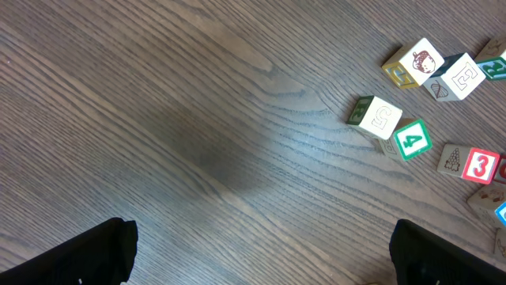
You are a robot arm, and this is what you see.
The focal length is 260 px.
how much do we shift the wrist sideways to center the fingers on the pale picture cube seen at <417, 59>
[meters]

0.143 metres right

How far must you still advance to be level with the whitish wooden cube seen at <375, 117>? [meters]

approximately 0.142 metres

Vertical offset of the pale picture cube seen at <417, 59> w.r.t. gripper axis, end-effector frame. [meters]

0.040 metres up

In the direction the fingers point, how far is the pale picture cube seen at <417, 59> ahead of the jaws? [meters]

approximately 0.161 metres

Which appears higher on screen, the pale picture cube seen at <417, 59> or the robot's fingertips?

the pale picture cube seen at <417, 59>

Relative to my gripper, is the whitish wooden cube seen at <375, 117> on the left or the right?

right

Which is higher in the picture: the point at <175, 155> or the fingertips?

the point at <175, 155>

